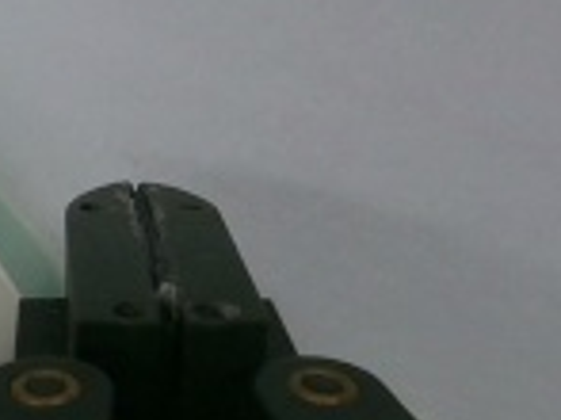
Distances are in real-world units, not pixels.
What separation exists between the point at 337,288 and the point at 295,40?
3.9 cm

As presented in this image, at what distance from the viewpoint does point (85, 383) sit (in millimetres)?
70

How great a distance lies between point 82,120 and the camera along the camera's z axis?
0.414 ft

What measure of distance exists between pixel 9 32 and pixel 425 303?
2.99 inches

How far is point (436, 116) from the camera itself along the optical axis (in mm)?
127

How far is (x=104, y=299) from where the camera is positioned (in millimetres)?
78

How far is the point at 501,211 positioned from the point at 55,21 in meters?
0.072

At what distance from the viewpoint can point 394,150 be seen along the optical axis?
12.5cm

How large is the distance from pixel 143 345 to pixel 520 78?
0.254ft

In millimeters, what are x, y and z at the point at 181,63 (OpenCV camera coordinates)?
(-15, -23, 129)

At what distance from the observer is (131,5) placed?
131 millimetres

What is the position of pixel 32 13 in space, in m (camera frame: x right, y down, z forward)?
(-0.040, -0.032, 0.131)

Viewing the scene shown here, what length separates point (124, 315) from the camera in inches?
3.04

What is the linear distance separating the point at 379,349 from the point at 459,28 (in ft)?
0.162

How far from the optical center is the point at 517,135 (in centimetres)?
12.7

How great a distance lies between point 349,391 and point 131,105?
67mm

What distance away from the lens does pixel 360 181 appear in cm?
12.3

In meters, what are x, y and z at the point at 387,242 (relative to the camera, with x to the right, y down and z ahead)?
(0.014, 0.005, 0.121)
